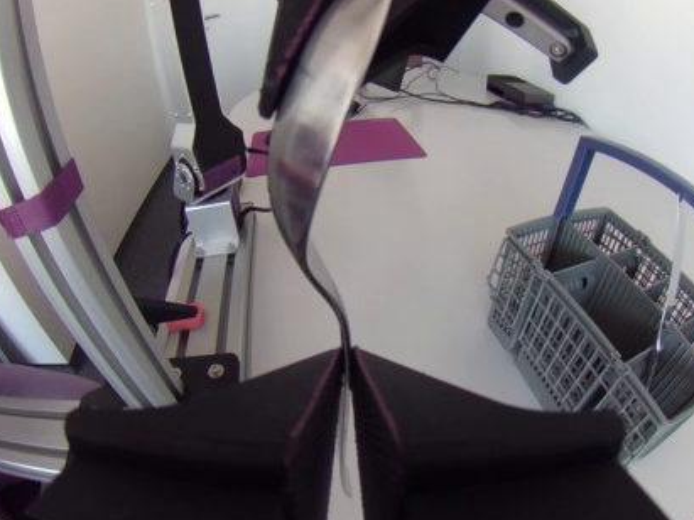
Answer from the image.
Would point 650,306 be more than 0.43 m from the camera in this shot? No
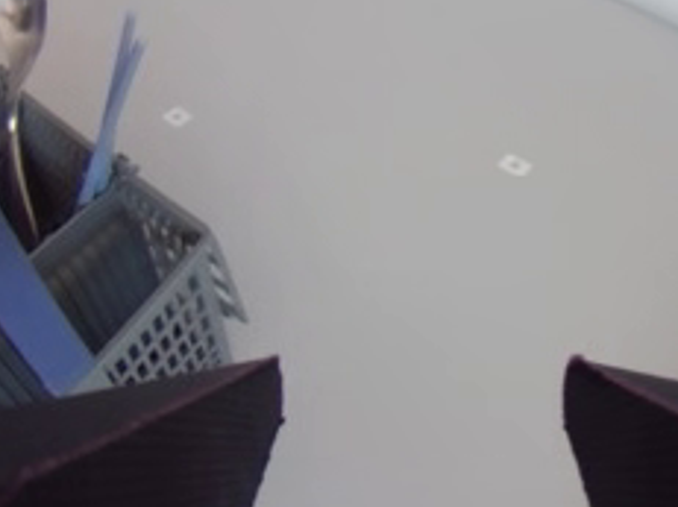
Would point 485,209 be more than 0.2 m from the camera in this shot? Yes
